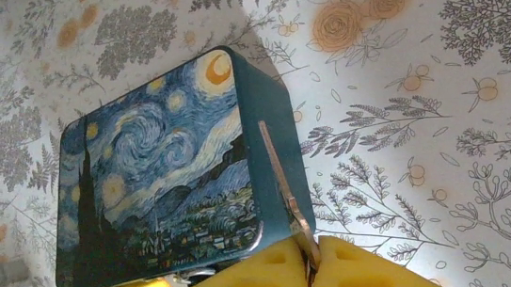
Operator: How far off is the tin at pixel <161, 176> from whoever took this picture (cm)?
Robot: The tin at pixel <161, 176> has a depth from the camera of 23.2 cm.
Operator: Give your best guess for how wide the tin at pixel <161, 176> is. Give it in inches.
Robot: To fit around the tin at pixel <161, 176>, the fingers should spread 5.2 in.
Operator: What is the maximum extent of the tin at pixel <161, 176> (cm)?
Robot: The longest side of the tin at pixel <161, 176> is approximately 18.6 cm.
